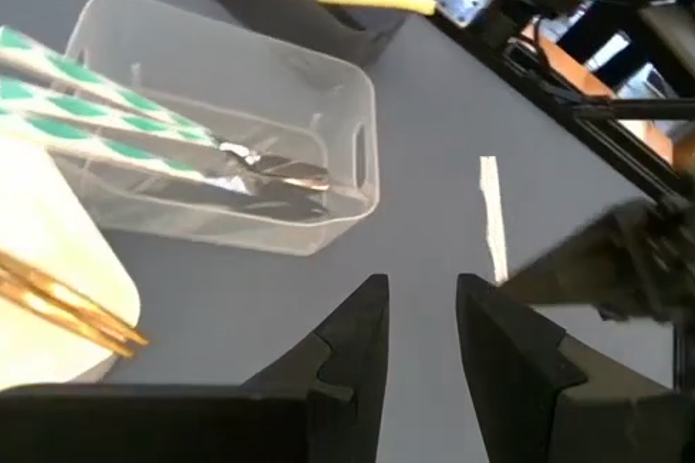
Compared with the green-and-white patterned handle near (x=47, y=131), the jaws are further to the right in the image.
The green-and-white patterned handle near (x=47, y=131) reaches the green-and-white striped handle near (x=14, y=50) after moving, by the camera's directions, 2 cm to the left, 4 cm up and 0 cm forward.
